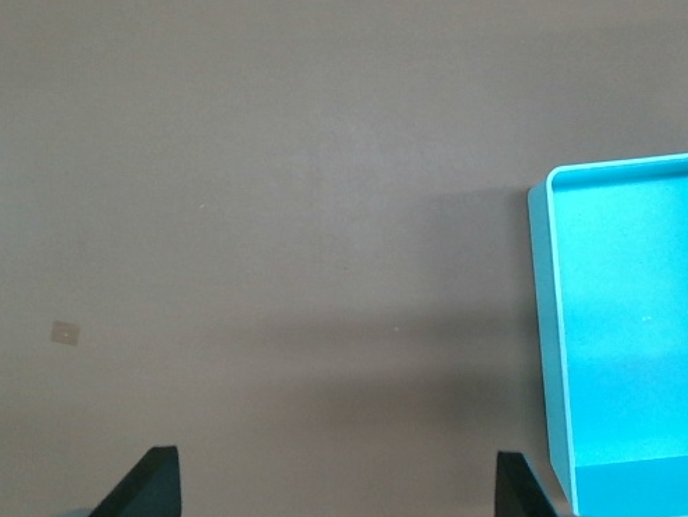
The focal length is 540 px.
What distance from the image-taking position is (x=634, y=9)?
20.63 inches

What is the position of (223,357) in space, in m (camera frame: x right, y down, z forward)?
(-0.127, 0.105, 0.578)

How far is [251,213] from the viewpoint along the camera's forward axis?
567 mm

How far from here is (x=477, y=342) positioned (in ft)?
1.822

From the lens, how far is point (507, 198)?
0.545 meters

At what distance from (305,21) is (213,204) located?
208 millimetres

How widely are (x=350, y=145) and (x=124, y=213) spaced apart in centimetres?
24.6

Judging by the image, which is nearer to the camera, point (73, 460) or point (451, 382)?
point (451, 382)

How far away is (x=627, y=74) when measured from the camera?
52.8 cm

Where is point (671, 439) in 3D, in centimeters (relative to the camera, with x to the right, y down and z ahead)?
(34.8, 19.2, 54.3)

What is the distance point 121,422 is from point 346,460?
0.245m

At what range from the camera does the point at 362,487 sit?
0.574 metres

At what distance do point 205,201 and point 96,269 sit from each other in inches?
5.41

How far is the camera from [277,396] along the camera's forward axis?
57.5cm

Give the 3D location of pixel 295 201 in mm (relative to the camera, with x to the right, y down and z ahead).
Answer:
(-49, -59, 562)

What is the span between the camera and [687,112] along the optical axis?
52.5 centimetres

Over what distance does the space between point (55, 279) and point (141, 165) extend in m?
0.154

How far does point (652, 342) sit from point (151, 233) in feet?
1.760

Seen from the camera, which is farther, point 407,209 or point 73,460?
point 73,460

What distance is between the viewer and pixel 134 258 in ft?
1.900
